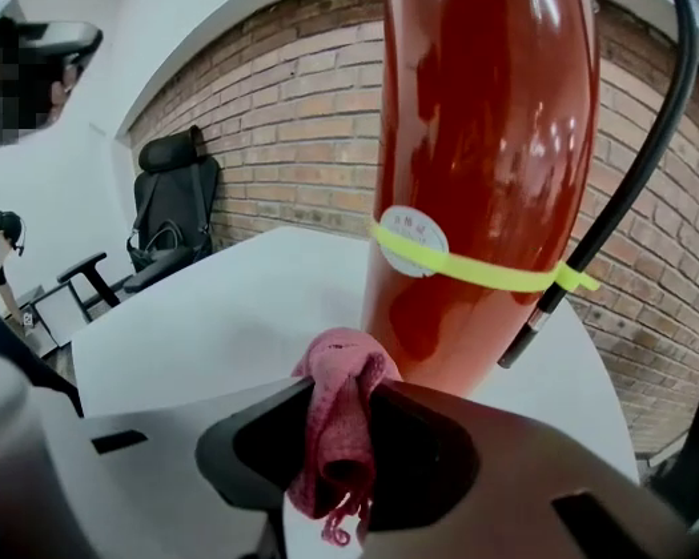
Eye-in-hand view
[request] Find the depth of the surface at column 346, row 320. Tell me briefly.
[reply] 29.0 cm.
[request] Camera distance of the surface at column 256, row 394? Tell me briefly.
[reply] Around 7.5 cm.
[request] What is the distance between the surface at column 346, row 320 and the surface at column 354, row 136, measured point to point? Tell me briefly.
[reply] Estimated: 41.8 cm.
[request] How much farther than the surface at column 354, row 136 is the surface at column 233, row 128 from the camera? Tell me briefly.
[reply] About 12.6 cm.
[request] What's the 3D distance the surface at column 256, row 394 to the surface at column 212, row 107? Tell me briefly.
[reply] roughly 97.5 cm
